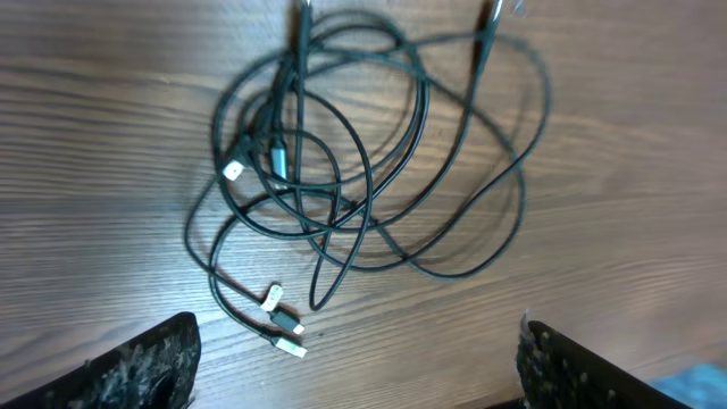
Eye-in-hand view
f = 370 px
What's the camera depth reading for the small connector at <284, 319> in mm?
Answer:
Depth: 289 mm.
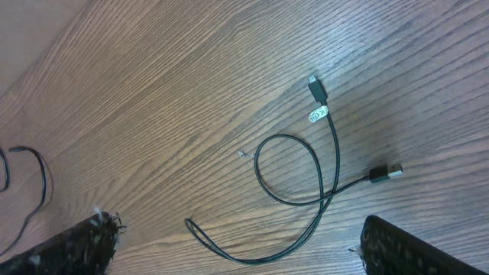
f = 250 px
What's the camera depth reading for the small connector at <384, 172> in mm?
Answer:
Depth: 247 mm.
